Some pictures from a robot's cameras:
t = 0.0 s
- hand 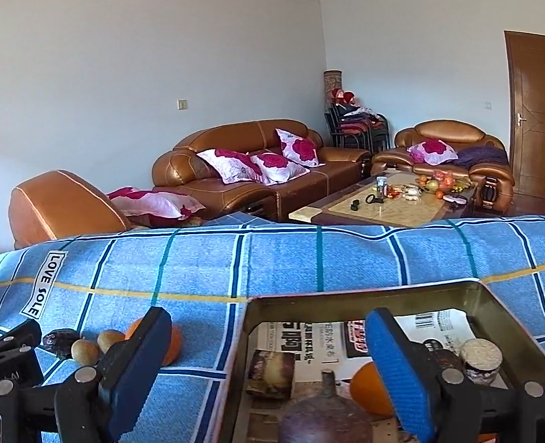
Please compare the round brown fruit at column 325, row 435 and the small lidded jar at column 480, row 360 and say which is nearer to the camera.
the round brown fruit
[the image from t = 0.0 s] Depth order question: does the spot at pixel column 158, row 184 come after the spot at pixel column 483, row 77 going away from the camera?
no
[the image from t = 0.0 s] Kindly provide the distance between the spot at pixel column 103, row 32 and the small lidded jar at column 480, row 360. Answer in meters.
2.73m
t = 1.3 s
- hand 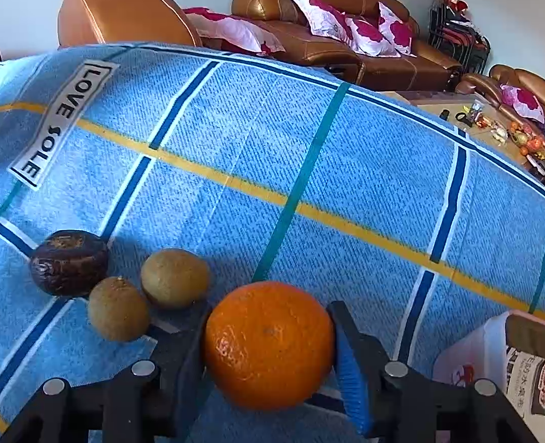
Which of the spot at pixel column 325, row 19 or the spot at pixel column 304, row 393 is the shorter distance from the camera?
the spot at pixel column 304, row 393
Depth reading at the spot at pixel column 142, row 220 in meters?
0.15m
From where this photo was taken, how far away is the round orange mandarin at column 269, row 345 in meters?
0.09m
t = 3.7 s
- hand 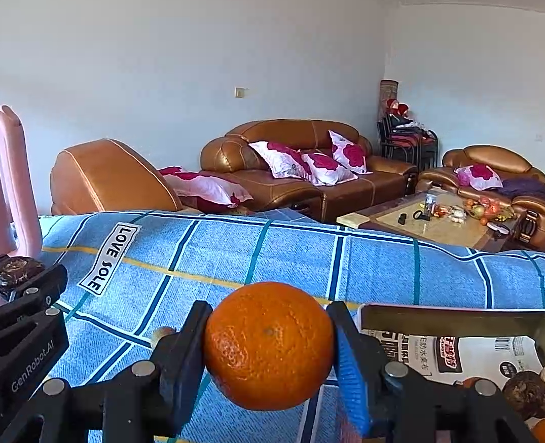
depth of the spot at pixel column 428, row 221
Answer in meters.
1.52m
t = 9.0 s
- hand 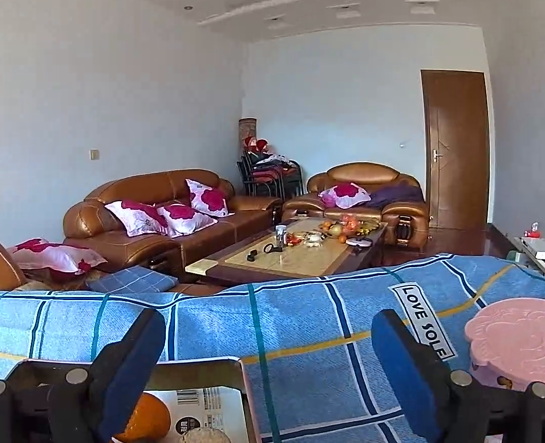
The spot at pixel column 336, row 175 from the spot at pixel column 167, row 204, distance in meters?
2.08m
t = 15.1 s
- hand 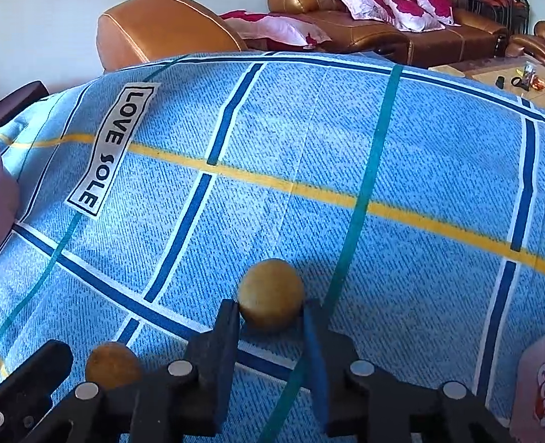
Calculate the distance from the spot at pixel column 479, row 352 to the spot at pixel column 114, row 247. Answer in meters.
0.19m
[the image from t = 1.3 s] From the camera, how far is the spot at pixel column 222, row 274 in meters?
0.14m
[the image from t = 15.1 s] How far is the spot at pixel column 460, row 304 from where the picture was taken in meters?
0.12m
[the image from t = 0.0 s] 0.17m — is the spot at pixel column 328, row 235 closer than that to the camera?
no
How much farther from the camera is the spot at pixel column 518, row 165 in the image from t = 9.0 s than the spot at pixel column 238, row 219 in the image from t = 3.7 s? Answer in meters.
2.30m
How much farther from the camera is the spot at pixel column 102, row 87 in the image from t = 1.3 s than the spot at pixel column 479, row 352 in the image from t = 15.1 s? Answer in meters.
0.06m
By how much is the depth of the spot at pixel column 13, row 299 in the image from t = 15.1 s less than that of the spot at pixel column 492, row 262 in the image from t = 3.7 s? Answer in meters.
0.13m
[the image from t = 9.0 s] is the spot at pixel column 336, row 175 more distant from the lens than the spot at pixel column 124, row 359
yes
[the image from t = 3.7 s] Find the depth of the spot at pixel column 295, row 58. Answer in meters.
2.91m
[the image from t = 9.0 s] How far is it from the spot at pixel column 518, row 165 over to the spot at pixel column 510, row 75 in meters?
1.06m
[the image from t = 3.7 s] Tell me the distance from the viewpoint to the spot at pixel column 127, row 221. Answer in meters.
0.34m
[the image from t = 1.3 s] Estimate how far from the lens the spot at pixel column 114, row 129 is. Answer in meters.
0.16m
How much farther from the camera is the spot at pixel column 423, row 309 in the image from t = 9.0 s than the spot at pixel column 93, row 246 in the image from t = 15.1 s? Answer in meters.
0.12m
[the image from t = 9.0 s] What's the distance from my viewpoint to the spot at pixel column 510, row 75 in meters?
2.50m
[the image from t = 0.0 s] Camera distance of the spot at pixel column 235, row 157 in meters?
2.31m
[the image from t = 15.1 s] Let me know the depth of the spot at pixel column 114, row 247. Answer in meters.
0.16m
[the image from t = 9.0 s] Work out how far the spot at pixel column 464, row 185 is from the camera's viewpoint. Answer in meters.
3.56m
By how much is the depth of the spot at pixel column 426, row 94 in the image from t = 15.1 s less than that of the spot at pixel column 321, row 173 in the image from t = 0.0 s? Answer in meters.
2.63m
